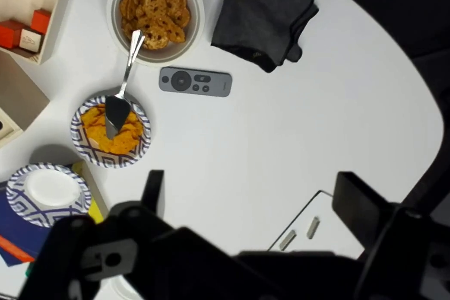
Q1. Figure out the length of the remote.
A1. ~5.5 inches

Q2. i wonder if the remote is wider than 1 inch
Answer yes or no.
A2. Yes

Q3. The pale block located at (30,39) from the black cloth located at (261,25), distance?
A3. ~15.3 inches

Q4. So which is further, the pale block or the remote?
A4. The remote

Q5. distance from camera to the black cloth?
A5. ~21.8 inches

